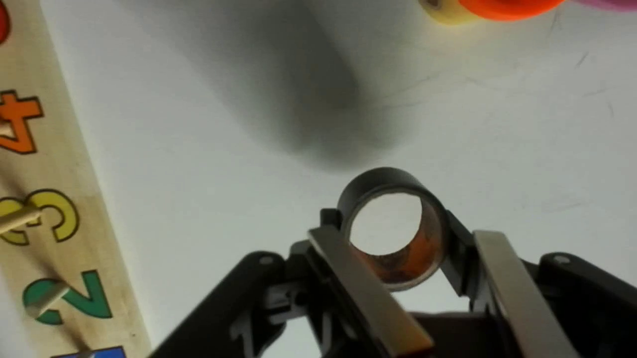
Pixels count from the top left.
the depth at pixel x=575, y=152 in centimeters? Roughly is fine. -> Roughly 19 cm from the viewpoint.
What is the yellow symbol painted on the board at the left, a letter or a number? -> Number
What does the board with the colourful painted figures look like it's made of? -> Light-coloured wood
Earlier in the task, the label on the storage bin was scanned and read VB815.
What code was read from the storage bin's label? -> The storage bin's label read VB815.
Is the black masking tape at x=371, y=180 nearer to the point the photo was taken from than pixel x=250, y=231? Answer yes or no. -> Yes.
For this image, determine the depth of pixel x=472, y=176. [centimeters] Roughly is fine. -> The depth is 19 cm.
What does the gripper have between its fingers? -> A dark, hollow ring
